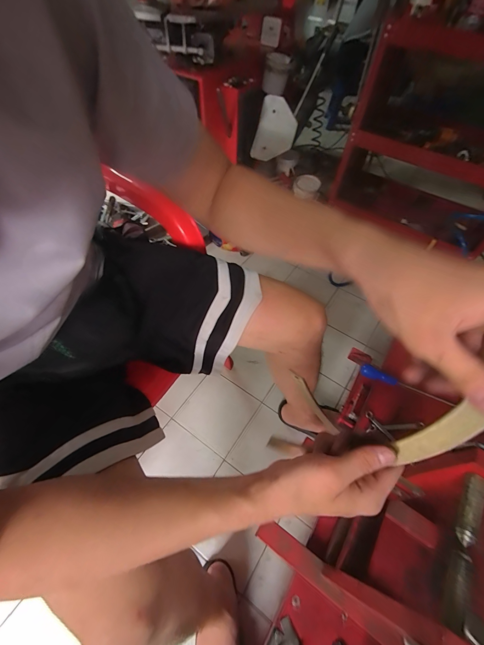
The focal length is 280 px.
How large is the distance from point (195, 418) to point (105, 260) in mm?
562

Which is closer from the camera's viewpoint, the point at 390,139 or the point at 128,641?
the point at 128,641

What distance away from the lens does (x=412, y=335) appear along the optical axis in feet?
0.583

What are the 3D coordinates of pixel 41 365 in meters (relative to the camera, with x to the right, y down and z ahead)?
(-0.226, 0.048, 0.313)

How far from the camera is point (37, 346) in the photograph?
0.276 metres

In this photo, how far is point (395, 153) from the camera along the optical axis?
1.042m

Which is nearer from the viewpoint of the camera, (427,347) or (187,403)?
(427,347)

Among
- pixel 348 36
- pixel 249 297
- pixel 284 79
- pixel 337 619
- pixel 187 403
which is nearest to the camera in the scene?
pixel 249 297

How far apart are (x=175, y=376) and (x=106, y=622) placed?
31.9 cm

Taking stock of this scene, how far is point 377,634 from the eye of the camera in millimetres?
454

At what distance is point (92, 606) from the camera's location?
25.0cm

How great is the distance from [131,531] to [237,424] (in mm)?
629

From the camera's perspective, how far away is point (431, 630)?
48.5 cm

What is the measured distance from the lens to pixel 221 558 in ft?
2.138

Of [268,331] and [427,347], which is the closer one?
[427,347]

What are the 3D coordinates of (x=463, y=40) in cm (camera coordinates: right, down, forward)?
(60.5, -77.1, 76.1)

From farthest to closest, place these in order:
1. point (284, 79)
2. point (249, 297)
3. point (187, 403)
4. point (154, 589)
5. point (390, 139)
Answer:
point (284, 79) > point (390, 139) > point (187, 403) > point (249, 297) > point (154, 589)

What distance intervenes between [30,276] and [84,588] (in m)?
0.277

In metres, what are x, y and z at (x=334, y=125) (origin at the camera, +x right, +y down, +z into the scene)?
(0.596, -1.265, 1.790)

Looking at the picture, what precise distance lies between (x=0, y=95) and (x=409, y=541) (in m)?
0.809

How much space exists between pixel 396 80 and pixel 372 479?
1500mm

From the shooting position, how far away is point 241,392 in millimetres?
898

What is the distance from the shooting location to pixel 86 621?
0.250 metres
